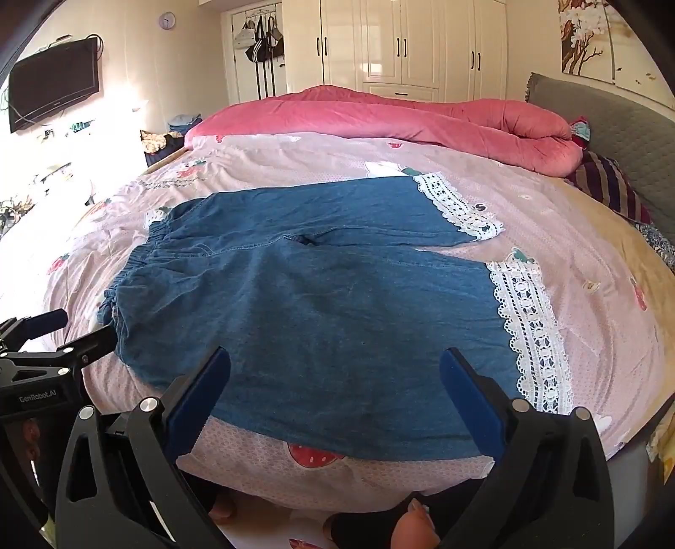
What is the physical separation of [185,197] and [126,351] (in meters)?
0.37

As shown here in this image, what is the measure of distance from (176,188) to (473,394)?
63.2 centimetres

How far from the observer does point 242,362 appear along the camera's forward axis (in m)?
0.19

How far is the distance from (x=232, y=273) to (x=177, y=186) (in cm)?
43.0

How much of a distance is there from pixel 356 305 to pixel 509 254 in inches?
8.60

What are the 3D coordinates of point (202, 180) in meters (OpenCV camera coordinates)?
(-0.309, -0.226, 0.516)

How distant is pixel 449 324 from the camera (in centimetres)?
19.9

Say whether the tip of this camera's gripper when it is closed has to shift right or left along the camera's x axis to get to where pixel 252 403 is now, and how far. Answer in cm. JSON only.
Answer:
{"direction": "left", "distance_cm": 6.0}

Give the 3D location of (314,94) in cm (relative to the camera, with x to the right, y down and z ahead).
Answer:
(-11.9, -104.3, 119.8)

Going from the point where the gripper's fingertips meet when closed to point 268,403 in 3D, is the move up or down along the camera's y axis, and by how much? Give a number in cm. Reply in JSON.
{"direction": "down", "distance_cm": 5.2}

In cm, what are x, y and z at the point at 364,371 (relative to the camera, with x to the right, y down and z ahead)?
(2.2, 6.8, 17.9)

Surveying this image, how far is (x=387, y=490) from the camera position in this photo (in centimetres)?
14.7

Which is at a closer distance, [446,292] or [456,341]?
[456,341]

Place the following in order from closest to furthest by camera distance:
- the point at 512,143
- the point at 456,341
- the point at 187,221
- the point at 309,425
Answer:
the point at 309,425 → the point at 456,341 → the point at 187,221 → the point at 512,143

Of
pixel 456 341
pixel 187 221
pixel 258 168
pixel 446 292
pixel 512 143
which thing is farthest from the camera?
pixel 512 143

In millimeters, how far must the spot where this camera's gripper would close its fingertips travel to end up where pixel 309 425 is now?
68

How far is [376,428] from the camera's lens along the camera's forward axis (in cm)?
14.9

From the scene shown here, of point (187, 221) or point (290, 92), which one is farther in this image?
point (290, 92)

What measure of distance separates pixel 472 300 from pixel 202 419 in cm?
22.4

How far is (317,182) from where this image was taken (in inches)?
18.00

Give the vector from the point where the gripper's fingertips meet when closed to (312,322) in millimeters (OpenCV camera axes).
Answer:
(-19, 0, 82)

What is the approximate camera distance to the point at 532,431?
0.155ft

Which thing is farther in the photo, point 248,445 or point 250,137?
point 250,137

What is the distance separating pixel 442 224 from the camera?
13.52 inches

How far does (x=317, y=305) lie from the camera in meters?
0.22

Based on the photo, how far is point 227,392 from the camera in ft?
0.55

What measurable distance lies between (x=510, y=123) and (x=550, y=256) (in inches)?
34.74
